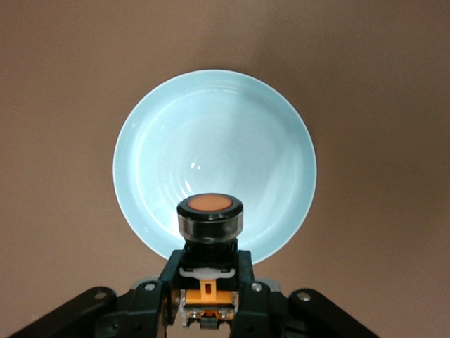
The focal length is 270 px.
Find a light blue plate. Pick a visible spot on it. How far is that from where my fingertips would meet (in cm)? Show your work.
Where the fingertips would meet: pixel (210, 275), depth ≈ 16.4 cm
Light blue plate: pixel (211, 130), depth ≈ 25.1 cm
Forward = object depth - fingertip depth = 25.1 - 16.4 = 8.7 cm
Right of the fingertips ≈ -0.4 cm
Down from the fingertips ≈ -10.0 cm
Straight-line distance = √(forward² + right² + down²) = √(8.7² + (-0.4)² + (-10.0)²) = 13.3 cm
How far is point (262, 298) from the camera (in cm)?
10.9
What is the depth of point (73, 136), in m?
0.26
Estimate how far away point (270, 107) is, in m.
0.24
